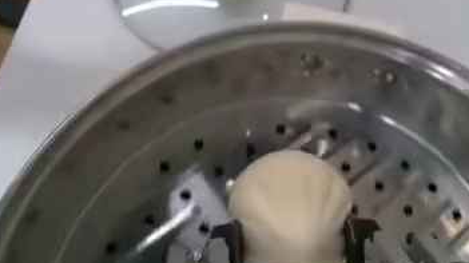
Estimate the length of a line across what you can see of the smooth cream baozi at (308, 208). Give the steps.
Physical size: about 6.7 cm
Edge pixels: (230, 212), (352, 206)
Apparent size = sqrt((352 - 230)^2 + (212 - 206)^2) = 122 px
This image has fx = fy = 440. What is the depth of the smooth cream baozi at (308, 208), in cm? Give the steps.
Distance = focal length * physical size / apparent size = 440 * 6.7 / 122 = 24.2 cm
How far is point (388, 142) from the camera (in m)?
0.288
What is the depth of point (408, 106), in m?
0.273
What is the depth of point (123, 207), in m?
0.248
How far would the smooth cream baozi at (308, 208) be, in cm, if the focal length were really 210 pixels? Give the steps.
Distance = focal length * physical size / apparent size = 210 * 6.7 / 122 = 11.5 cm
